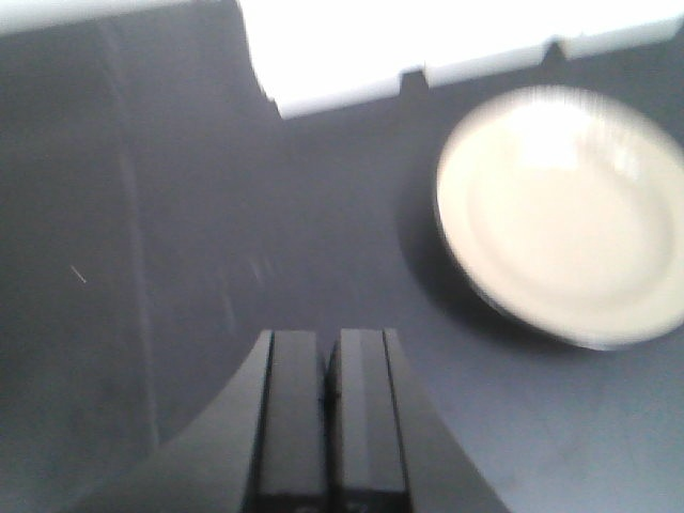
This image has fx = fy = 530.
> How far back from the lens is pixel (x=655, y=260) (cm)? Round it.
Approx. 42 cm.
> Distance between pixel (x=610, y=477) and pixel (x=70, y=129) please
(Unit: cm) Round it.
Approx. 57 cm.
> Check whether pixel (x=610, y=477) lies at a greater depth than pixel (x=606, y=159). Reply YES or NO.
NO.
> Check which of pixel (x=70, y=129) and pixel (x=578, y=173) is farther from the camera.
Pixel (x=70, y=129).
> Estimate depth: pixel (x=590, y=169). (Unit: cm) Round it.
Approx. 47 cm.
